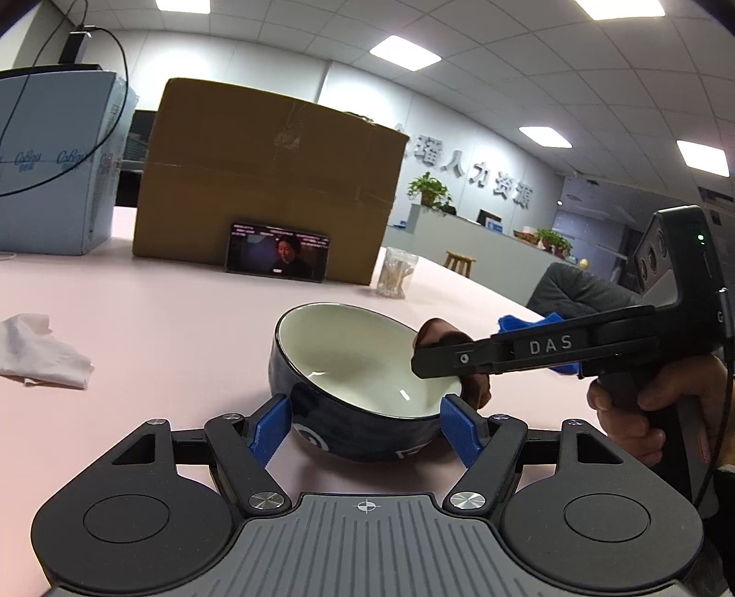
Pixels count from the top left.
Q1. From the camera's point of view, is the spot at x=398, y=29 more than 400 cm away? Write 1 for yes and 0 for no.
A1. 0

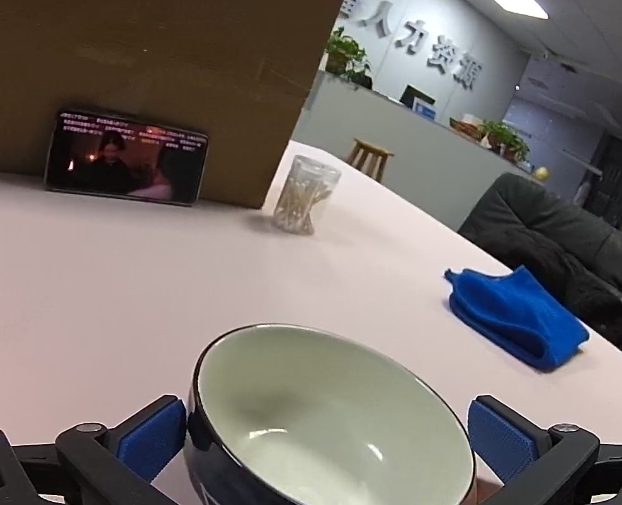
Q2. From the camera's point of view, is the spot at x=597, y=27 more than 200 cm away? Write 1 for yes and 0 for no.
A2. 1

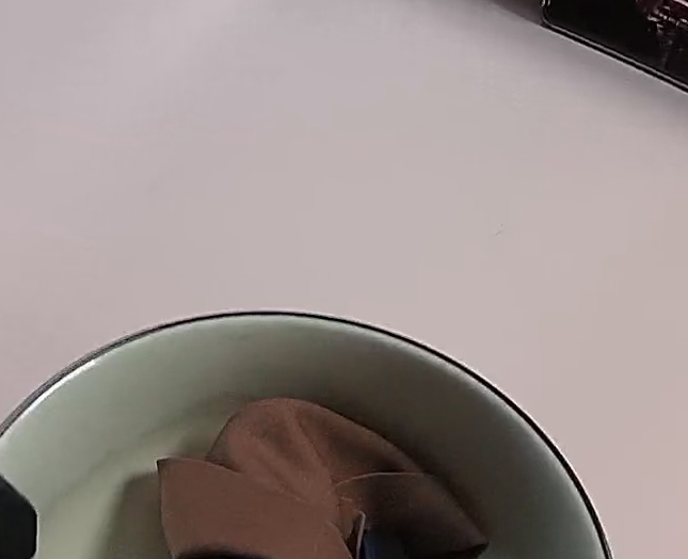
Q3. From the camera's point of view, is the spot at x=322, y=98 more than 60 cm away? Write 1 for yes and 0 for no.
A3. 0

